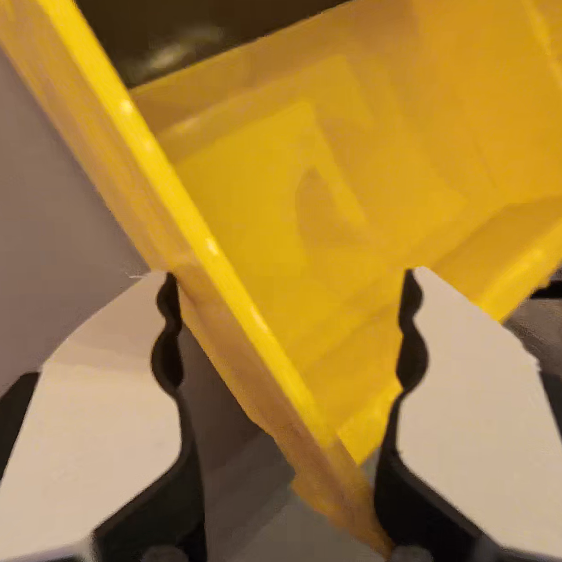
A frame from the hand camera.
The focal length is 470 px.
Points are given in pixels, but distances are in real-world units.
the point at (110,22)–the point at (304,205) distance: 100 millimetres
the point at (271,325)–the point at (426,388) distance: 115 millimetres
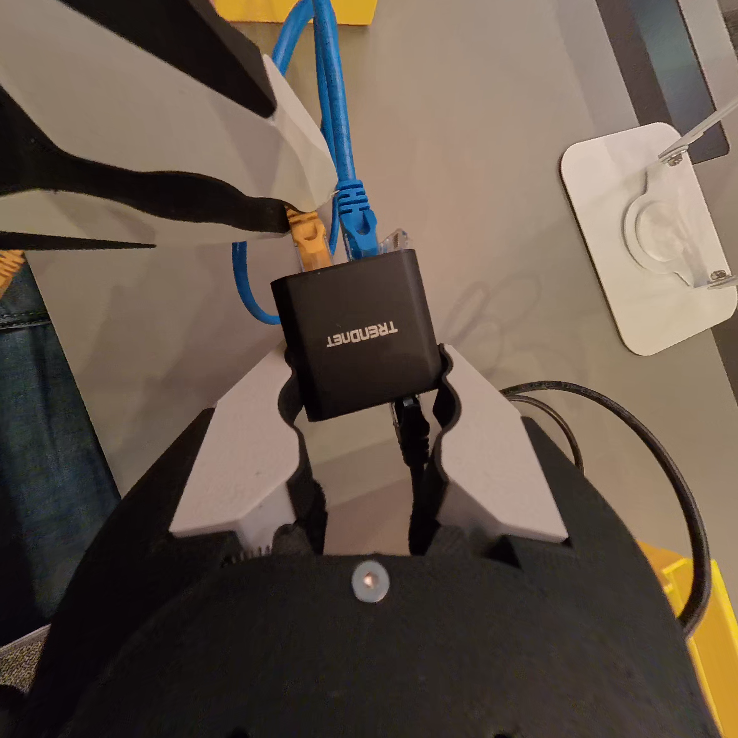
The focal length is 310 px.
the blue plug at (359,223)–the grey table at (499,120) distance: 298 millimetres
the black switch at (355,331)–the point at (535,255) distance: 272 millimetres
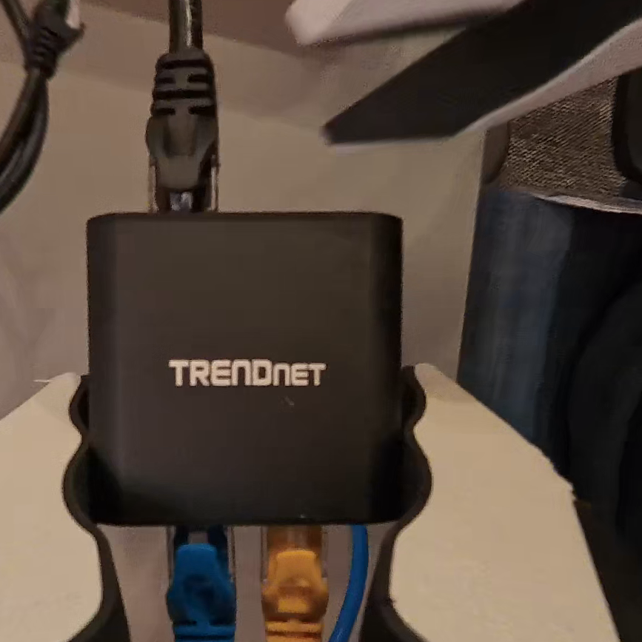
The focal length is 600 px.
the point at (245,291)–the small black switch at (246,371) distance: 13 millimetres
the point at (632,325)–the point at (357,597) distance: 217 millimetres
